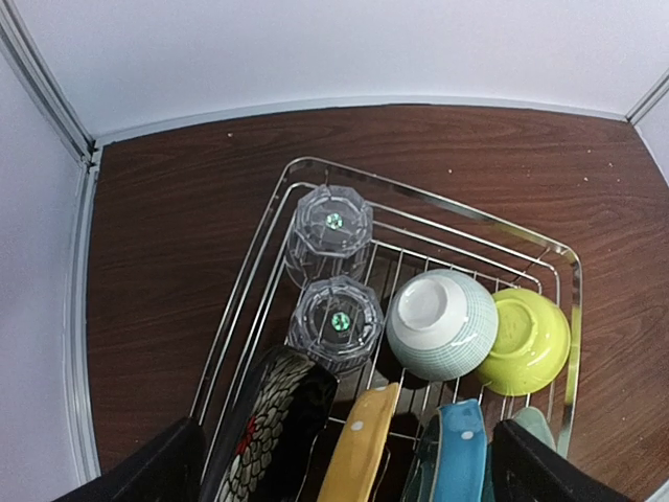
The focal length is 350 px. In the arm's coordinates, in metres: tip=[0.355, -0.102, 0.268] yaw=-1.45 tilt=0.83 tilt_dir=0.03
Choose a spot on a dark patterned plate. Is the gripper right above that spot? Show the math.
Dark patterned plate: pixel (289, 377)
Where the gripper would land: (320, 416)
Gap right in the image: about -0.022 m
Gap up in the image: about 0.026 m
Image right, in the arm's axes = (cos(yaw), sin(yaw)) = (cos(-1.45), sin(-1.45)) = (0.121, -0.993)
Image up, in the arm's axes = (-sin(yaw), cos(yaw)) = (0.993, 0.121)
Move = gap right * image right + gap up * image up = -0.022 * (0.121, -0.993) + 0.026 * (0.993, 0.121) = (0.023, 0.025) m
Target = tip + move = (0.355, -0.102) + (0.023, 0.025) = (0.378, -0.077) m
Length of the move = sqrt(0.023^2 + 0.025^2) = 0.034 m
Lined up (within 0.02 m)? 0.034 >= 0.02, so no
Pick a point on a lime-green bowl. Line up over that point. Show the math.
Lime-green bowl: pixel (528, 355)
Where the gripper would land: (320, 416)
Gap right in the image: about 0.180 m
Gap up in the image: about 0.046 m
Image right, in the arm's axes = (cos(yaw), sin(yaw)) = (cos(-1.45), sin(-1.45)) = (0.121, -0.993)
Image up, in the arm's axes = (-sin(yaw), cos(yaw)) = (0.993, 0.121)
Move = gap right * image right + gap up * image up = 0.180 * (0.121, -0.993) + 0.046 * (0.993, 0.121) = (0.067, -0.173) m
Target = tip + move = (0.355, -0.102) + (0.067, -0.173) = (0.422, -0.275) m
Length of the move = sqrt(0.067^2 + (-0.173)^2) = 0.186 m
Lined up to begin with (within 0.02 m)? 0.186 >= 0.02, so no
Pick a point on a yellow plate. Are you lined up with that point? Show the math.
Yellow plate: pixel (359, 452)
Where the gripper would land: (320, 416)
Gap right in the image: about 0.015 m
Gap up in the image: about -0.014 m
Image right, in the arm's axes = (cos(yaw), sin(yaw)) = (cos(-1.45), sin(-1.45)) = (0.121, -0.993)
Image up, in the arm's axes = (-sin(yaw), cos(yaw)) = (0.993, 0.121)
Move = gap right * image right + gap up * image up = 0.015 * (0.121, -0.993) + (-0.014) * (0.993, 0.121) = (-0.012, -0.017) m
Target = tip + move = (0.355, -0.102) + (-0.012, -0.017) = (0.343, -0.119) m
Length of the move = sqrt((-0.012)^2 + (-0.017)^2) = 0.021 m
Lined up (within 0.02 m)? 0.021 >= 0.02, so no
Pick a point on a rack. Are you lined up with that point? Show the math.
Rack: pixel (425, 230)
Where the gripper would land: (320, 416)
Gap right in the image: about 0.124 m
Gap up in the image: about 0.215 m
Image right, in the arm's axes = (cos(yaw), sin(yaw)) = (cos(-1.45), sin(-1.45)) = (0.121, -0.993)
Image up, in the arm's axes = (-sin(yaw), cos(yaw)) = (0.993, 0.121)
Move = gap right * image right + gap up * image up = 0.124 * (0.121, -0.993) + 0.215 * (0.993, 0.121) = (0.228, -0.097) m
Target = tip + move = (0.355, -0.102) + (0.228, -0.097) = (0.583, -0.199) m
Length of the move = sqrt(0.228^2 + (-0.097)^2) = 0.248 m
Lined up (within 0.02 m)? 0.248 >= 0.02, so no
